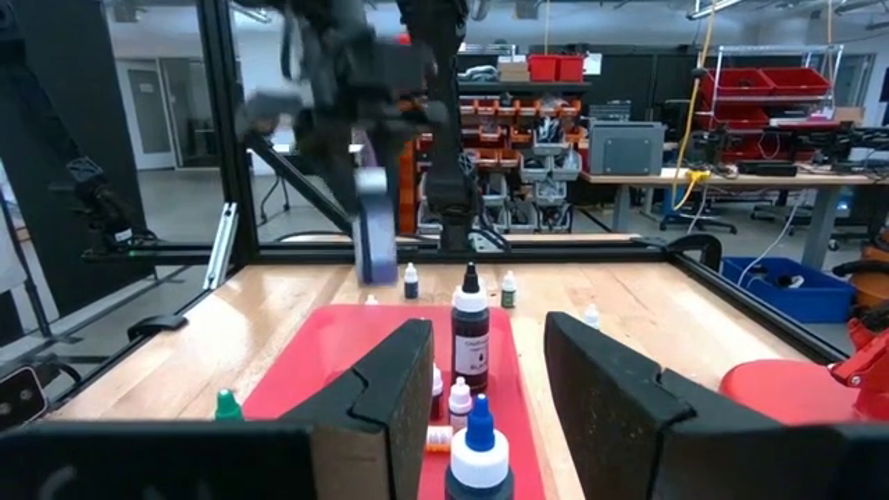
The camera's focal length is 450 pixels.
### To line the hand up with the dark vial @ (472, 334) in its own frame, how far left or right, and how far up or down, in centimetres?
right by 0.9, down by 12.5

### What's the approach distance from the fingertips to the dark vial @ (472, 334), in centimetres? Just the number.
20.6

